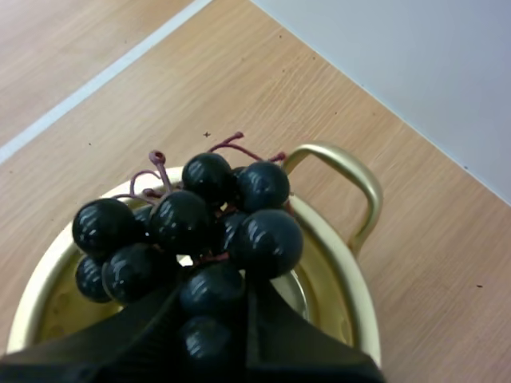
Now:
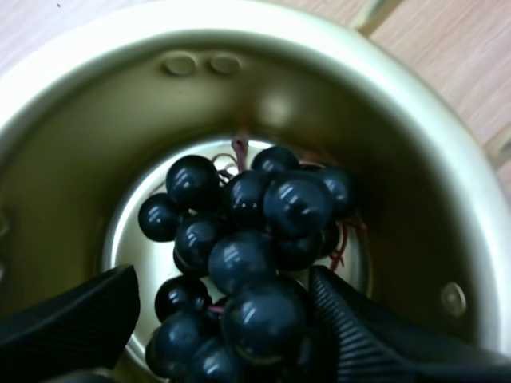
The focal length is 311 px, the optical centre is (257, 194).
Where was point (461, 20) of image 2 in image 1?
[357, 147]
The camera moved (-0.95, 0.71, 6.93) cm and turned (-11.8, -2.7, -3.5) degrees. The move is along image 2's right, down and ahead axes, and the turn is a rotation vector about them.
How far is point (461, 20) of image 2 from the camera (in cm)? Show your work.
Same point in image 1: (357, 147)
Lens distortion: small
Without the rotation = (357, 147) rotated by (11.8, 2.7, 3.5) degrees = (384, 84)
Parallax in x = 384 - 461 = -77 px
Pixels from centre = 384 - 257 = 127 px
Depth = (focal length · move right - pixels from centre · move ahead) / parallax = (311 · (-0.95) - 127 · 6.93) / (-77) = (-295.45 - 880.11) / (-77) = -1175.56 / (-77) = 15.3 cm
